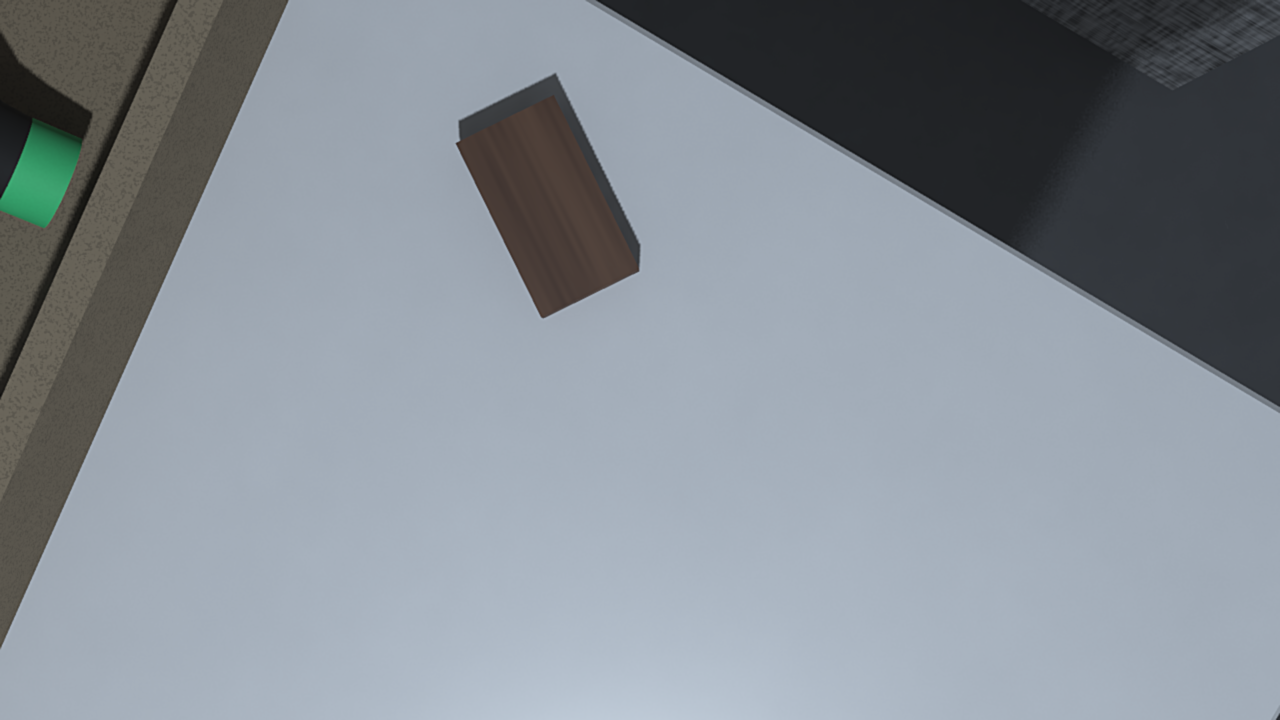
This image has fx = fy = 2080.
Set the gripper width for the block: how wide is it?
About 3.3 cm.
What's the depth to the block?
About 64.5 cm.
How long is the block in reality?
About 6.0 cm.
